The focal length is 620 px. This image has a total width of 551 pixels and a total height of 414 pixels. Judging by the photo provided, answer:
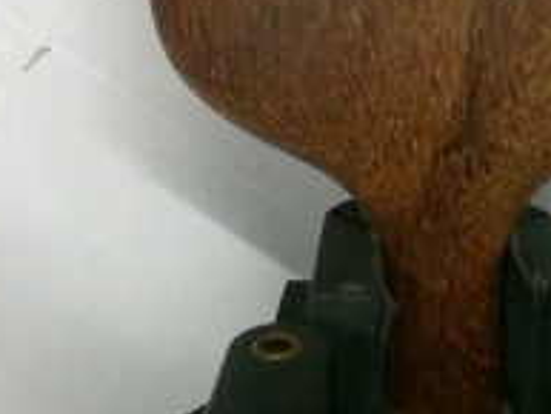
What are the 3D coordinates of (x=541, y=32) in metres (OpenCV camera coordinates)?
(0.028, -0.018, 0.062)

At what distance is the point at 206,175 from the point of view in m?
0.116

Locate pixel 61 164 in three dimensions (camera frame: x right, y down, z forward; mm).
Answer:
(-37, -8, 118)

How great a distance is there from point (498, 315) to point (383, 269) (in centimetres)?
1.6

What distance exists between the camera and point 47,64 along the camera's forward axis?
12.0 cm

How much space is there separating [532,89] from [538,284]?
22 mm

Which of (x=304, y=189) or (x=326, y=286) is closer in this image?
(x=326, y=286)

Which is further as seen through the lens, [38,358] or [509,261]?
[38,358]

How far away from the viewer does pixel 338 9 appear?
0.218ft

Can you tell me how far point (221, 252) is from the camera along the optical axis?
11.5 cm

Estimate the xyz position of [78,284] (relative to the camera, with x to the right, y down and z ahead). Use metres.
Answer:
(-0.034, 0.014, 0.116)

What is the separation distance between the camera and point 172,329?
0.375ft

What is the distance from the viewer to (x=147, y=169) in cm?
11.7

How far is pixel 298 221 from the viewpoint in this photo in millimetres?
114

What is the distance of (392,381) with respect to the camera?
0.077 m

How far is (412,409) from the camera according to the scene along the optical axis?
74 millimetres

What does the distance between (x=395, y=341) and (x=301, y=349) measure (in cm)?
1.6

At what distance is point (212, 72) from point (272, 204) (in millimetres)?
46

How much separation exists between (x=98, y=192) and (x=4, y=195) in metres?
0.016

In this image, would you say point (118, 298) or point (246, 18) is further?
point (118, 298)
